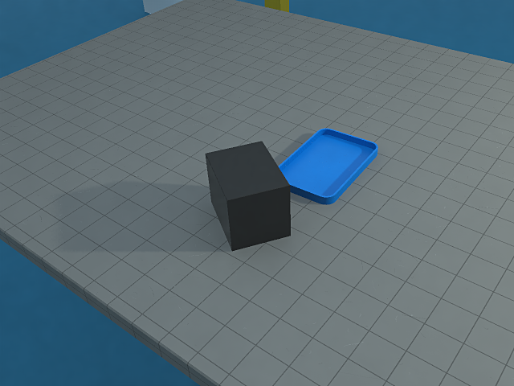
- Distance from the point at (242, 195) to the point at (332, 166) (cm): 23.0 cm
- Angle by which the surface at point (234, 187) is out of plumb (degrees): 90 degrees
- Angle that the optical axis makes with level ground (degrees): 38 degrees
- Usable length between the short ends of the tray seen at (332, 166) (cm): 16.1 cm
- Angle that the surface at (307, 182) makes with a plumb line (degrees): 90 degrees
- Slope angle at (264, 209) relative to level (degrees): 90 degrees
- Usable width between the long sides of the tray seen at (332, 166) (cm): 10.3 cm
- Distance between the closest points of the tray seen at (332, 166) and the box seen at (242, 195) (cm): 1.7 cm
